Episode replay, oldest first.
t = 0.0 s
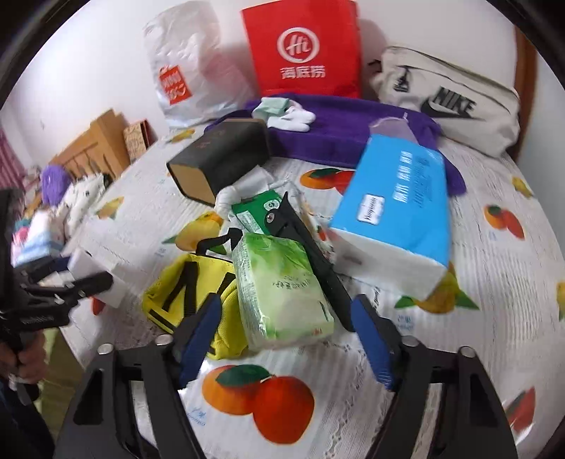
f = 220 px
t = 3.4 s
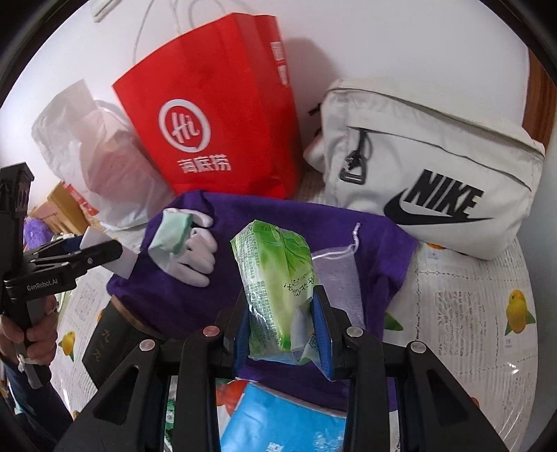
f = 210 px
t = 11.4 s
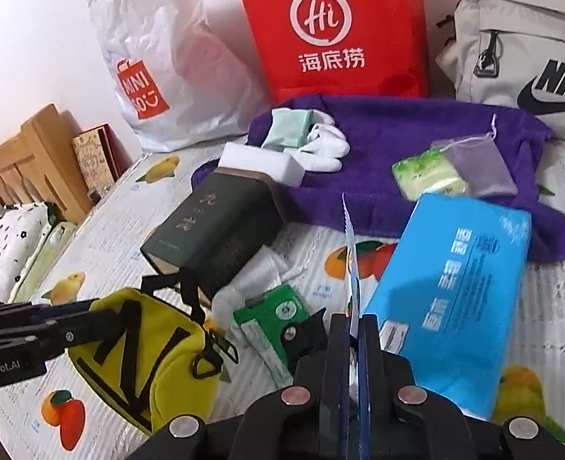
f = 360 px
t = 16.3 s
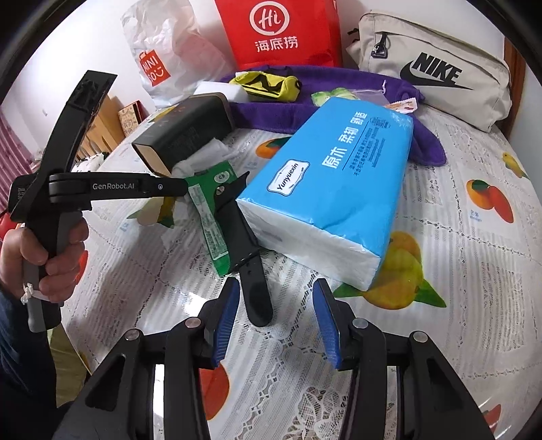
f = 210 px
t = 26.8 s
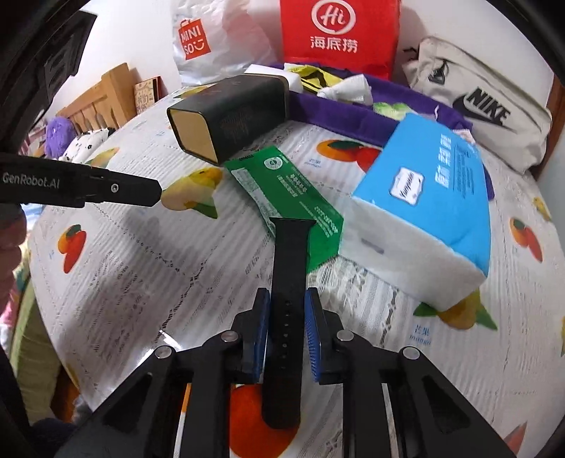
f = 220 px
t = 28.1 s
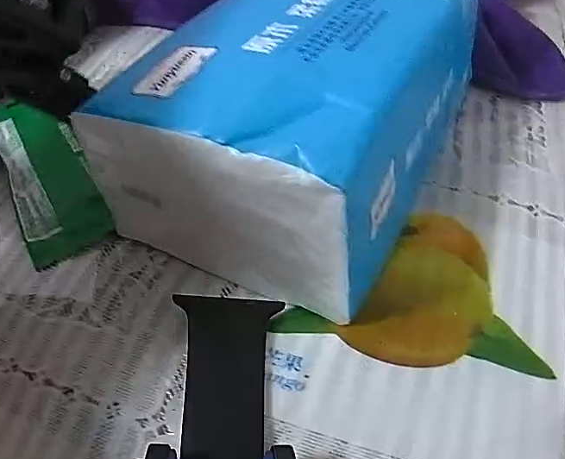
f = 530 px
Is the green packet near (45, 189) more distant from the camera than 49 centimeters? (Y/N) N
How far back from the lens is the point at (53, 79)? 16.0 centimeters
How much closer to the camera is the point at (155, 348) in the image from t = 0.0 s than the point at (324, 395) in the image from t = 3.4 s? 7.5 centimeters
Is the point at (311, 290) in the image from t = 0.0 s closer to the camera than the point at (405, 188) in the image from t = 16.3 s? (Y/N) Y
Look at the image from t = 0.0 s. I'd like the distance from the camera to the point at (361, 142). 23.6 centimeters
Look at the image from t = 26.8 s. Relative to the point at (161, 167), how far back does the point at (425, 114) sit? 5.0 centimeters
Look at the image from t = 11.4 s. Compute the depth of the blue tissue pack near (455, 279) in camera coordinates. 18.9 centimeters
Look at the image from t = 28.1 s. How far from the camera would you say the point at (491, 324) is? 15.3 centimeters
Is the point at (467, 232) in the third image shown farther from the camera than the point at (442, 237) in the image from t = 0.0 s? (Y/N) Y
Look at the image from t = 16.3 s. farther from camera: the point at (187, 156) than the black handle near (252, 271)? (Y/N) Y
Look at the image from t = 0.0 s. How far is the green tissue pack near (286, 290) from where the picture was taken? 12.4 centimeters
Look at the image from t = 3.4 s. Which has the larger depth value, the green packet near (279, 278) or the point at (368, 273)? the point at (368, 273)
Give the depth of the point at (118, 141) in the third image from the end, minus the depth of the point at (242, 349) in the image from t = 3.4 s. 64.1 centimeters
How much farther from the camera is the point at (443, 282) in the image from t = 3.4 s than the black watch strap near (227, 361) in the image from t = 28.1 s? 6.1 centimeters
